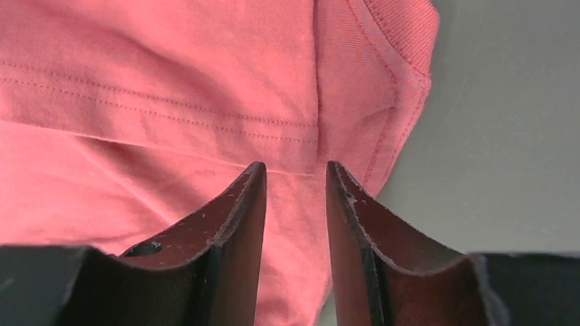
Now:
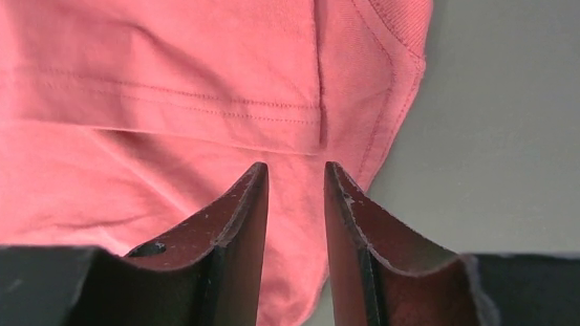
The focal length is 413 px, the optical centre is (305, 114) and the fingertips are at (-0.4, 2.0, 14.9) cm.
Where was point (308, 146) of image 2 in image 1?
[305, 167]
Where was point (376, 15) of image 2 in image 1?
[379, 30]
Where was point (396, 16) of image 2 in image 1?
[401, 32]
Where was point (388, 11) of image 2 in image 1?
[392, 26]
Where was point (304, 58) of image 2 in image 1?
[302, 74]
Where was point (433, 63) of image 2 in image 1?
[439, 81]
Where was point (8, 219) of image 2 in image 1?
out of view
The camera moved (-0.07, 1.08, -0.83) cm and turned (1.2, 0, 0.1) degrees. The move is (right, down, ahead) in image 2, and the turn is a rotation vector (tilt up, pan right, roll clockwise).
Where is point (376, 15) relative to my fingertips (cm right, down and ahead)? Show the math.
Match in image 1: (379, 30)
Lens distortion: small
Without the rotation = (379, 30) rotated by (-1.2, 0, -0.1) degrees = (379, 39)
Parallax in y = 39 - 15 = 24 px
Pixels from centre = 39 - 114 = -75 px
Depth = (focal length × move down - pixels from centre × move ahead) / parallax = (413 × 1.08 - (-75) × (-0.83)) / 24 = (446.04 - 62.25) / 24 = 383.79 / 24 = 16.0 cm
Right of the camera = (x - centre x) × depth / focal length = (376 - 305) × 16.0 / 413 = 2.8 cm
Down from the camera = (y - centre y) × depth / focal length = (15 - 114) × 16.0 / 413 = -3.8 cm
Offset = (right, down, depth) - fingertips = (2.8, -3.8, 16.0) - (-0.4, 2.0, 14.9) = (3.2, -5.8, 1.1) cm
Is that point where the fingertips would close? no
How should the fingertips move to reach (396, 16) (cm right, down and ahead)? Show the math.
Match in image 1: (401, 32)
Lens distortion: small
Without the rotation = (401, 32) rotated by (-1.2, 0, -0.1) degrees = (400, 41)
Parallax in y = 41 - 16 = 25 px
Pixels from centre = 41 - 114 = -73 px
Depth = (focal length × move down - pixels from centre × move ahead) / parallax = (413 × 1.08 - (-73) × (-0.83)) / 25 = (446.04 - 60.59) / 25 = 385.45 / 25 = 15.4 cm
Right of the camera = (x - centre x) × depth / focal length = (396 - 305) × 15.4 / 413 = 3.4 cm
Down from the camera = (y - centre y) × depth / focal length = (16 - 114) × 15.4 / 413 = -3.7 cm
Offset = (right, down, depth) - fingertips = (3.4, -3.7, 15.4) - (-0.4, 2.0, 14.9) = (3.8, -5.7, 0.5) cm
Is that point where the fingertips would close? no
